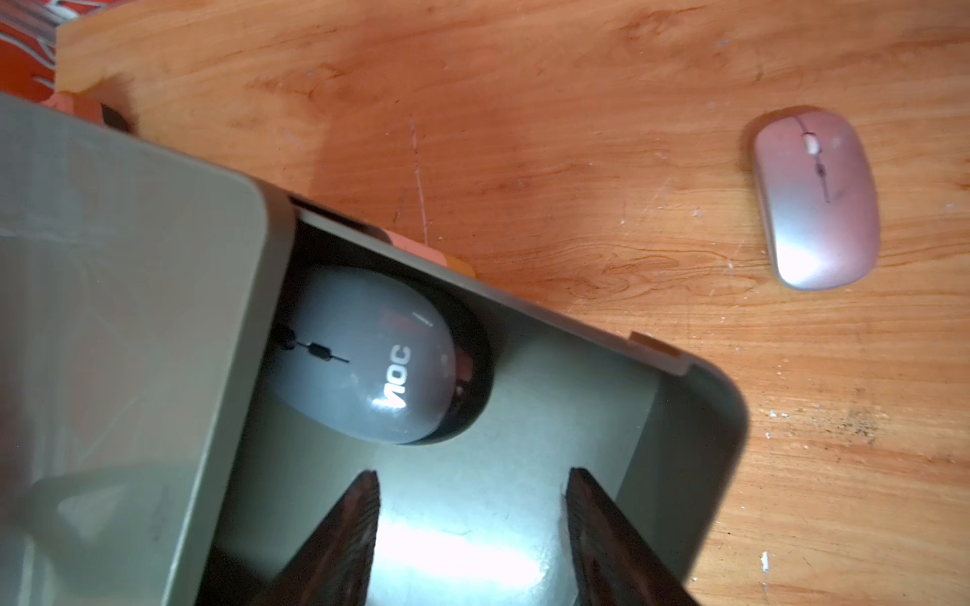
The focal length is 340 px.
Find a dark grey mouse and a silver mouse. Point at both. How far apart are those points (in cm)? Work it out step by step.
Dark grey mouse: pixel (368, 356), depth ≈ 11.9 cm
Silver mouse: pixel (816, 197), depth ≈ 21.8 cm
Offset across the image ≈ 26.9 cm
Depth offset = 21.8 − 11.9 = 9.9 cm
Straight-line distance = √(offset across the image² + depth offset²) = √(26.9² + 9.9²) = 28.7 cm
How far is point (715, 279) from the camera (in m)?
0.251
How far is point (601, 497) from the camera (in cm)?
8.1
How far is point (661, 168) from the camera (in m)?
0.263
